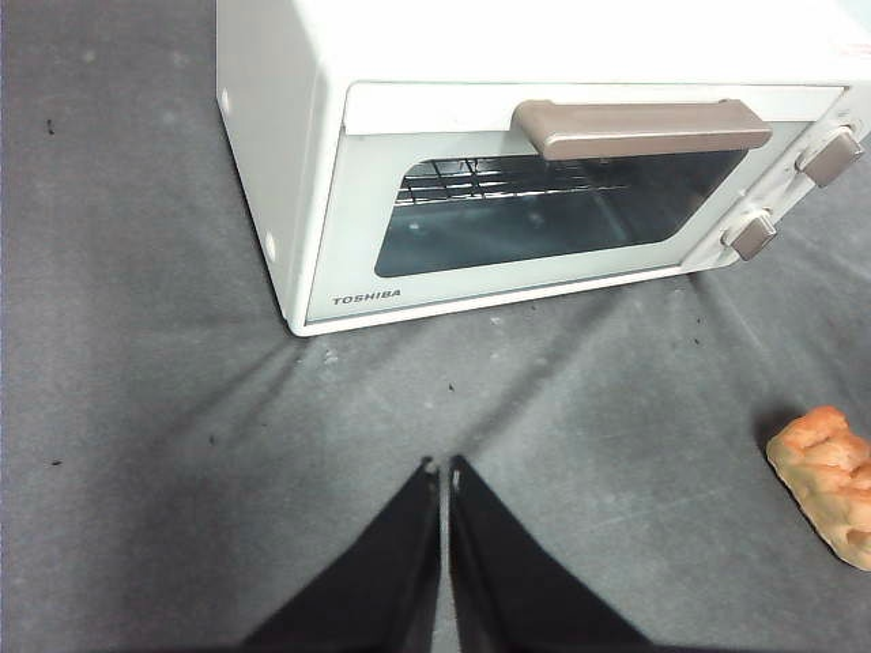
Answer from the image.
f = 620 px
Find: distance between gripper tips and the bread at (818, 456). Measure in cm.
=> about 37.4 centimetres
